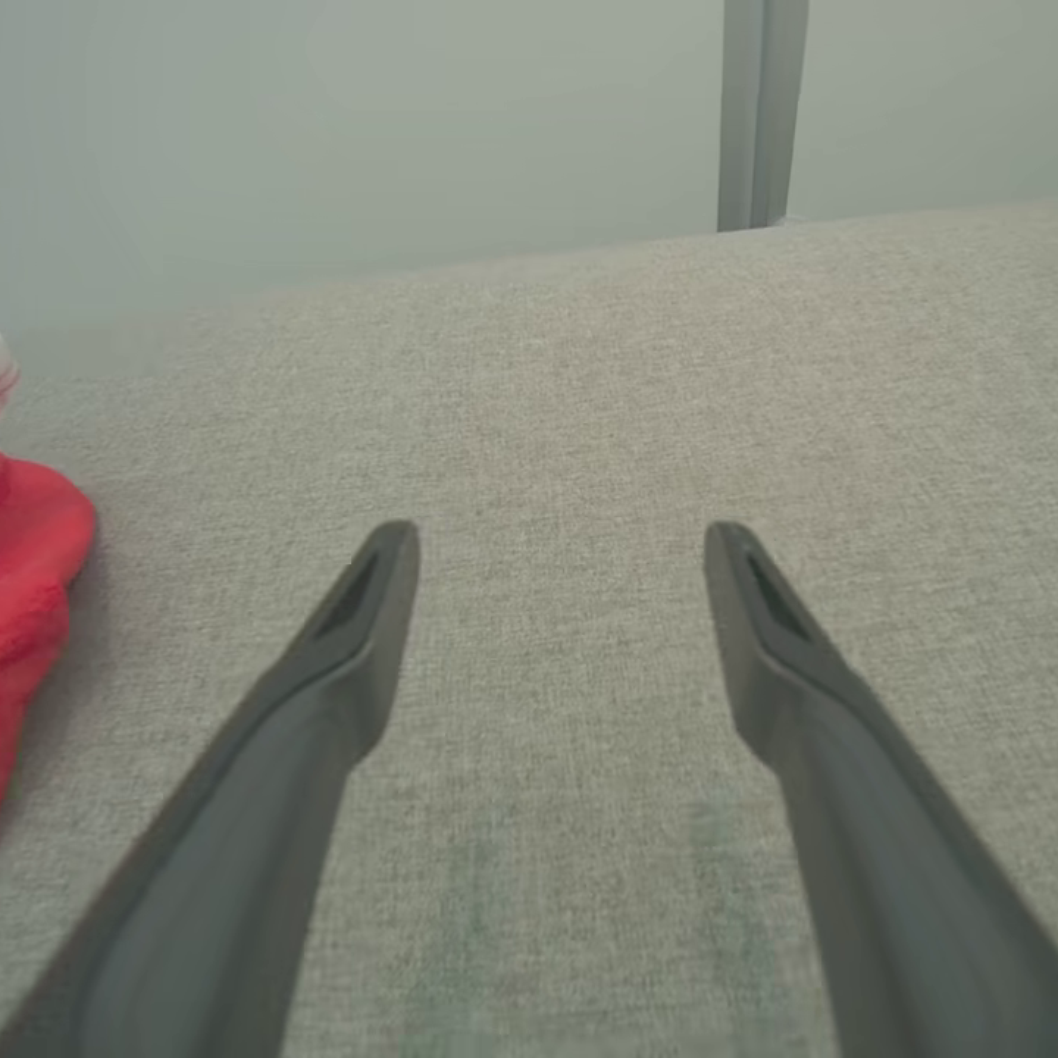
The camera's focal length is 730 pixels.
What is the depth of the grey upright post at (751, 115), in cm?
57.4
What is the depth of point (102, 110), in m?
0.516
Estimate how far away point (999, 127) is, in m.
0.570
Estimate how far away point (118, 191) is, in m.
0.554
